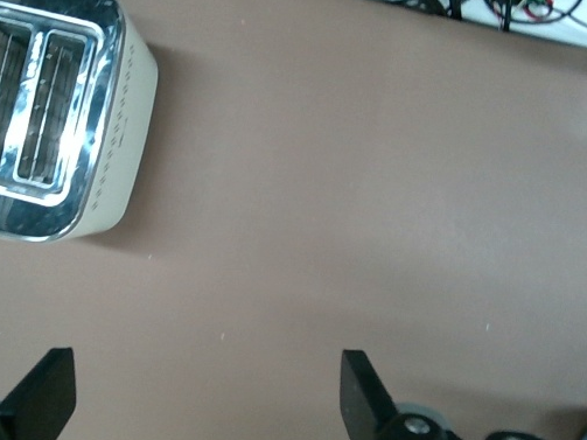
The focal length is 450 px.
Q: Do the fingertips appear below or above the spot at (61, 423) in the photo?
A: above
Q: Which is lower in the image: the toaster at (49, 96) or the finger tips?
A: the finger tips
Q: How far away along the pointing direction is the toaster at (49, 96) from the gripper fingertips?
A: roughly 29.8 centimetres
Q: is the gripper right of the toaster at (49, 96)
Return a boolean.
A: true
